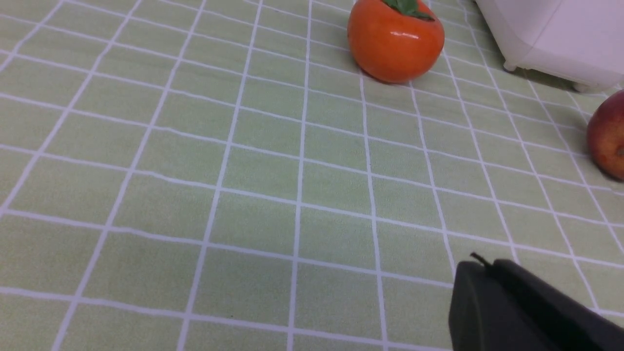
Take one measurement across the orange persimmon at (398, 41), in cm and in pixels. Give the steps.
Real size ≈ 7.7 cm
Endpoints: (348, 41), (444, 41)
Apparent size = 444 - 348 = 96 px
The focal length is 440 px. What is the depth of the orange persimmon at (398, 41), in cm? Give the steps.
Distance = focal length * real size / apparent size = 440 * 7.7 / 96 = 35.3 cm
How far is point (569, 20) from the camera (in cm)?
41.0
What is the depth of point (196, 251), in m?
0.22
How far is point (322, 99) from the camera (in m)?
0.34
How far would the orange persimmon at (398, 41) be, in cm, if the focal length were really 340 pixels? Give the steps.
Distance = focal length * real size / apparent size = 340 * 7.7 / 96 = 27.3 cm
